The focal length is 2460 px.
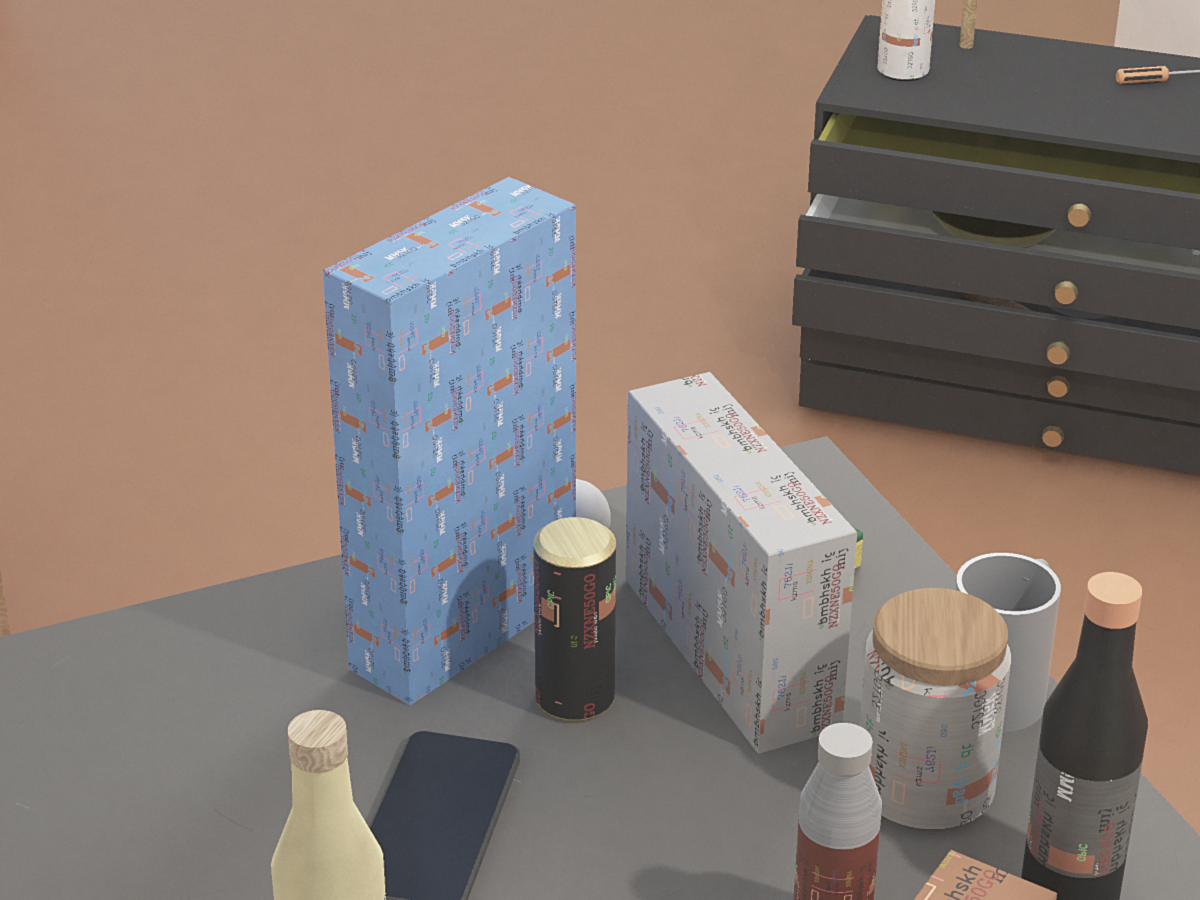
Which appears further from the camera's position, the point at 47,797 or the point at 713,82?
the point at 713,82

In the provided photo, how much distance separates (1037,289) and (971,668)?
61.99 inches

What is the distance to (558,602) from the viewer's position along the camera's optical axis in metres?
1.57

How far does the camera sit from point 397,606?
1.60 meters

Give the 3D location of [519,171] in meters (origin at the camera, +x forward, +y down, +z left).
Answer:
(3.846, -0.436, 0.126)

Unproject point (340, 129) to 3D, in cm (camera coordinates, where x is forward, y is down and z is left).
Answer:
(396.7, -51.7, 41.9)

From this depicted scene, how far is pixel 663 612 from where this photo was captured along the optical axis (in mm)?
1707

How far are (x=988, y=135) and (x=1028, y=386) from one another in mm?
338

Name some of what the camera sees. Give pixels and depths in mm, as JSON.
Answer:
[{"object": "jar", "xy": [935, 706], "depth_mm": 1483}, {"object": "bottle", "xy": [839, 820], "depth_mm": 1390}]

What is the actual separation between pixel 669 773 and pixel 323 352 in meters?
1.88

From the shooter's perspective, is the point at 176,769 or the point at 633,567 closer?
the point at 176,769

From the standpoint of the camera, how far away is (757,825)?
1.55 metres

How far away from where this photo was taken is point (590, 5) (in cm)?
438.7

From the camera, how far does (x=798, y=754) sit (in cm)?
160.5

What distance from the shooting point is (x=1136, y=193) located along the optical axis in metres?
2.93

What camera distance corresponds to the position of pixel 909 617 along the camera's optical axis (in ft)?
4.96

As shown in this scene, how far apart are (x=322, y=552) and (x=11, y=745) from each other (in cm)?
139.0

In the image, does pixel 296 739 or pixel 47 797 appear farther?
pixel 47 797
